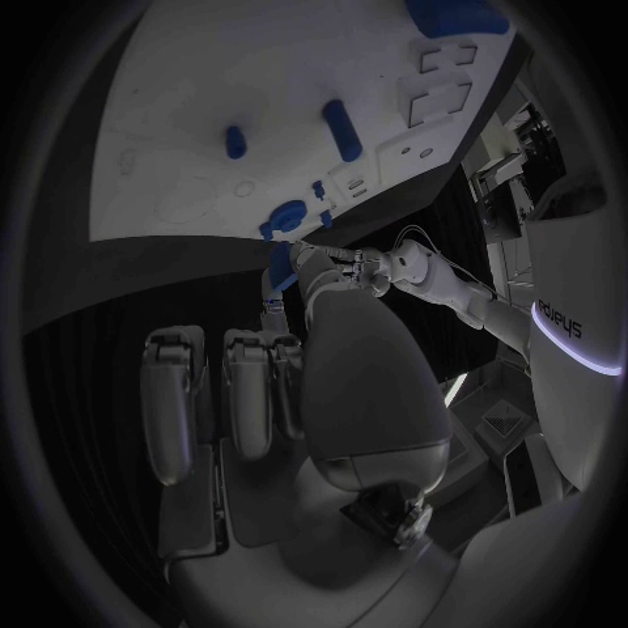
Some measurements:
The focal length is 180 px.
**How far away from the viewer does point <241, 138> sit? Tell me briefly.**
The camera is 8.6 cm from point <241, 138>.

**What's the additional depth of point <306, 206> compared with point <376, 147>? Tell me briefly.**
Point <306, 206> sits 9.8 cm further back.

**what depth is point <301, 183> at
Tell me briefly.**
20.5 cm, roughly.

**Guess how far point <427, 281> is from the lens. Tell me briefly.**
About 41.4 cm from the camera.

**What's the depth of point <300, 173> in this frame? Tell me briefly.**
Approximately 18.3 cm.

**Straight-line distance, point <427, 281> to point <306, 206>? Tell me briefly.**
About 36.3 cm, straight-line.

